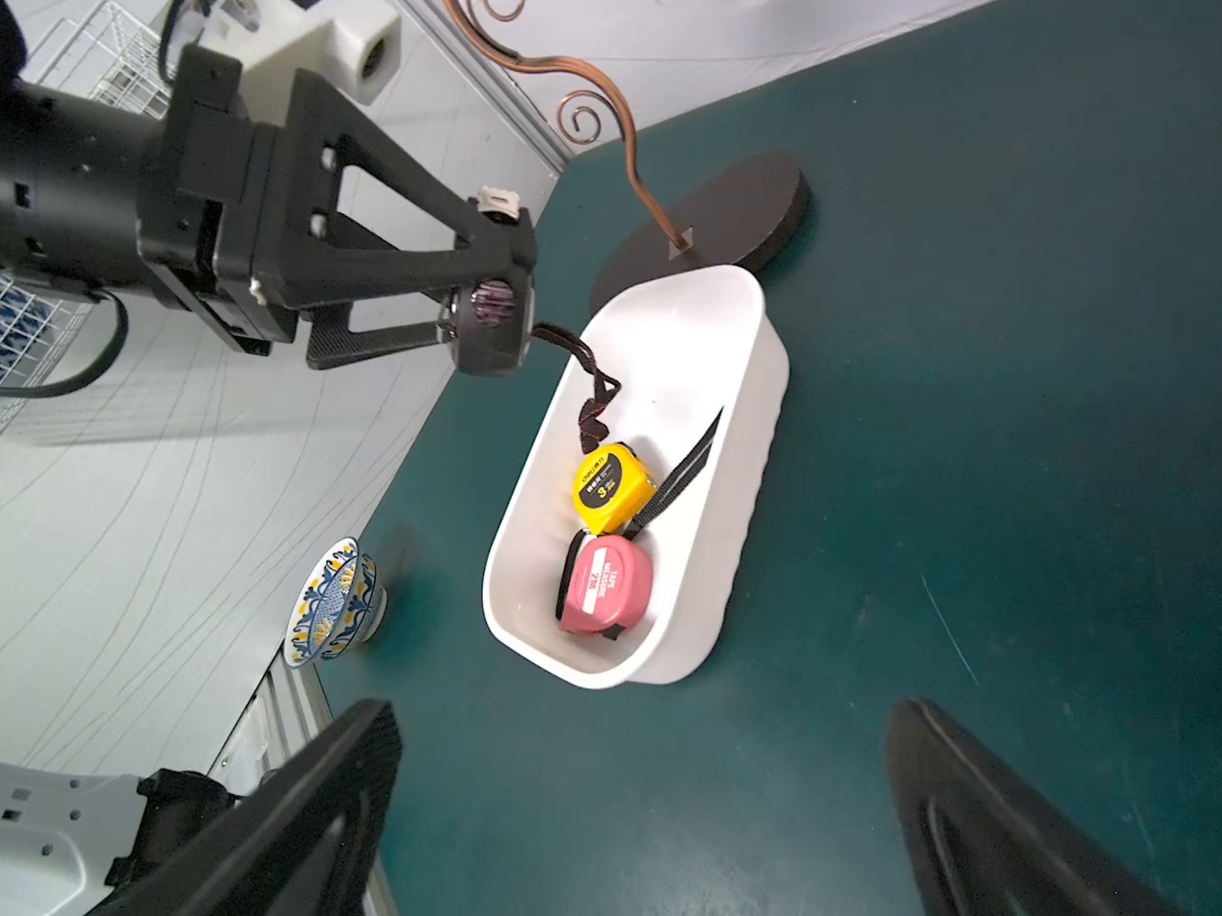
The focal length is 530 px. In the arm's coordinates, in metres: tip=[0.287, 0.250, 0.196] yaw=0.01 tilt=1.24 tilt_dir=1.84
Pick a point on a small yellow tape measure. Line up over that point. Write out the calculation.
Small yellow tape measure: at (616, 488)
Where the gripper would land: (905, 830)
Offset right in the picture ~ -0.124 m
Offset up in the picture ~ 0.185 m
Picture right, in the arm's axes = (cos(yaw), sin(yaw)) = (cos(0.01), sin(0.01)) = (1.000, 0.010)
Picture up, in the arm's axes = (-sin(yaw), cos(yaw)) = (-0.010, 1.000)
Move = offset right * picture right + offset up * picture up = -0.124 * (1.000, 0.010) + 0.185 * (-0.010, 1.000) = (-0.126, 0.184) m
Target = tip + move = (0.287, 0.250) + (-0.126, 0.184) = (0.161, 0.434) m
Length of the move = sqrt((-0.126)**2 + 0.184**2) = 0.223 m
Lined up already (within 0.02 m)? 0.223 >= 0.02, so no
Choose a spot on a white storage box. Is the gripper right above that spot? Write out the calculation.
White storage box: at (683, 339)
Where the gripper would land: (905, 830)
Offset right in the picture ~ -0.066 m
Offset up in the picture ~ 0.299 m
Picture right, in the arm's axes = (cos(yaw), sin(yaw)) = (cos(0.01), sin(0.01)) = (1.000, 0.010)
Picture up, in the arm's axes = (-sin(yaw), cos(yaw)) = (-0.010, 1.000)
Move = offset right * picture right + offset up * picture up = -0.066 * (1.000, 0.010) + 0.299 * (-0.010, 1.000) = (-0.069, 0.298) m
Target = tip + move = (0.287, 0.250) + (-0.069, 0.298) = (0.218, 0.548) m
Length of the move = sqrt((-0.069)**2 + 0.298**2) = 0.306 m
Lined up (within 0.02 m)? 0.306 >= 0.02, so no
